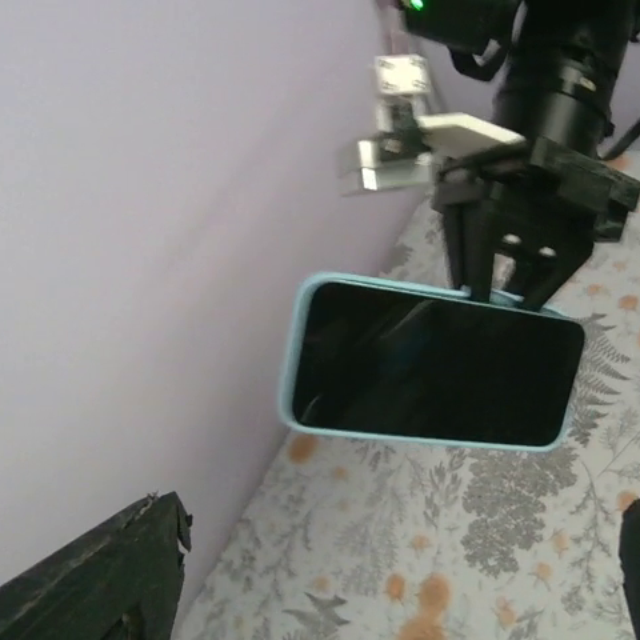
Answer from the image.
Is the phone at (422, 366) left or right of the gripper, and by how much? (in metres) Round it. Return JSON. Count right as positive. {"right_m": 0.01}
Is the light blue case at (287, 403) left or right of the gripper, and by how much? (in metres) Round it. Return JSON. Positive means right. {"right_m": -0.05}
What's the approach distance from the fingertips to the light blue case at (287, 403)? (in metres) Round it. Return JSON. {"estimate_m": 0.15}
